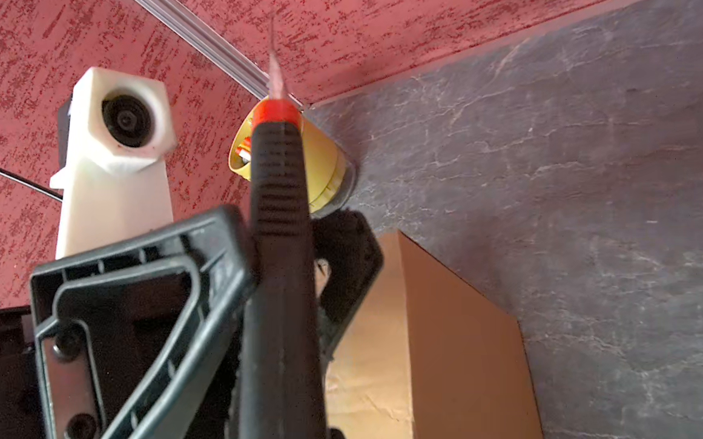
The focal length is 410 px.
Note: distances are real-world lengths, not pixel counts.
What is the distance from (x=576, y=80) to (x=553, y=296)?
205mm

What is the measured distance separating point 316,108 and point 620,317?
59.7 centimetres

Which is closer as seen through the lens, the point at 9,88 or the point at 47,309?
the point at 47,309

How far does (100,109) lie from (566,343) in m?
0.347

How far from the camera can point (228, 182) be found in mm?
798

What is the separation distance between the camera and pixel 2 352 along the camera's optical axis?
107 mm

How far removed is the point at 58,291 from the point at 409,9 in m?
0.559

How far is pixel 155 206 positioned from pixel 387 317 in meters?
0.150

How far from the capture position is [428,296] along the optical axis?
0.881ft

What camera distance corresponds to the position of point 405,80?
633 mm

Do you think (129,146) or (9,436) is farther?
(129,146)

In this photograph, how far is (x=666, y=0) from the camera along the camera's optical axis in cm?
41.6

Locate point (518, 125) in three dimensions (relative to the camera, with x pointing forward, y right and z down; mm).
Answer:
(463, 166, -92)

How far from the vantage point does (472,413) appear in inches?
10.17

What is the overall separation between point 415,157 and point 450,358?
0.322 m

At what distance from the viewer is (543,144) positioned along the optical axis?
0.433m

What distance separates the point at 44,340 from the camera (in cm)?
9.9

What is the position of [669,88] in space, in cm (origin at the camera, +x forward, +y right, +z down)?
(38.0, 24.8, -9.9)

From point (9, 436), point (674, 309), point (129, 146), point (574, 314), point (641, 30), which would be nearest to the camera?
point (9, 436)

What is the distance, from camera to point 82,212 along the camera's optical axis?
0.128 meters

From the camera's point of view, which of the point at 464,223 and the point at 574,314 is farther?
the point at 464,223

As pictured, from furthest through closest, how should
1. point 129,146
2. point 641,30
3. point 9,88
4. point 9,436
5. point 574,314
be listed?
point 9,88
point 641,30
point 574,314
point 129,146
point 9,436

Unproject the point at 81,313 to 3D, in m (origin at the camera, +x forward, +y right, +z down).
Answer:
(0.102, -0.075, 0.025)
